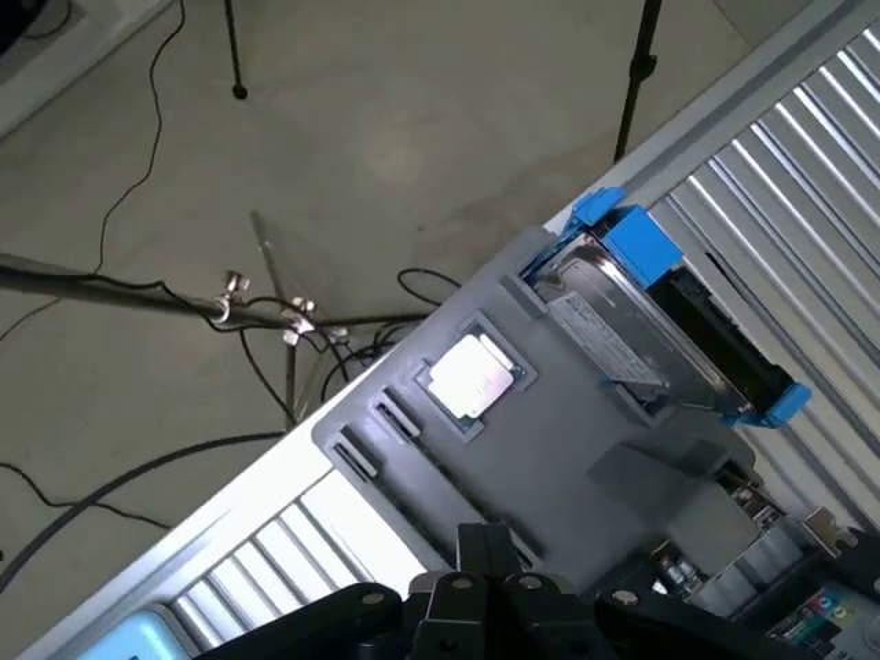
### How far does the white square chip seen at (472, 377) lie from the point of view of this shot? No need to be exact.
Maybe 34 centimeters.

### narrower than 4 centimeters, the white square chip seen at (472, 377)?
no

